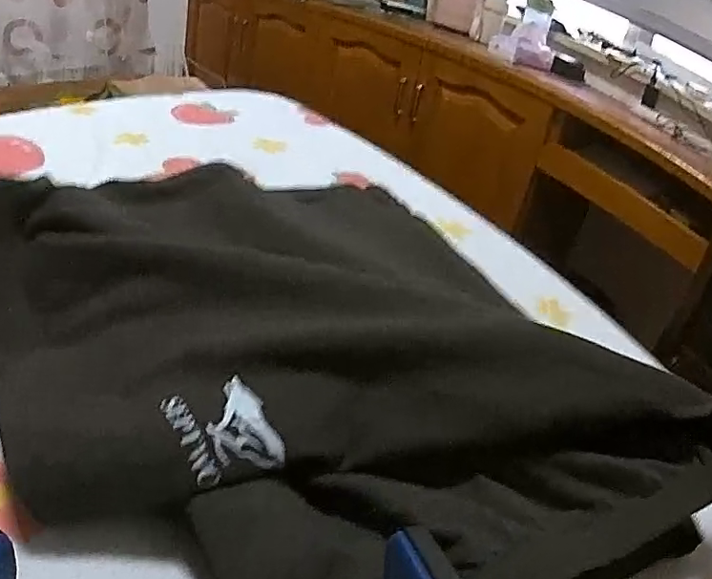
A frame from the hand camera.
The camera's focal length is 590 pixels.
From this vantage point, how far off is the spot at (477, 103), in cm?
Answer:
137
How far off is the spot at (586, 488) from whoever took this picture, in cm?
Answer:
18
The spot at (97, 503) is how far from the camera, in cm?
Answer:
14
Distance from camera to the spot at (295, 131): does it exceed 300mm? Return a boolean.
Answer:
True
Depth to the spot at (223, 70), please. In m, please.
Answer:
1.99
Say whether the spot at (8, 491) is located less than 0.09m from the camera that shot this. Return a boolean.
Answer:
False
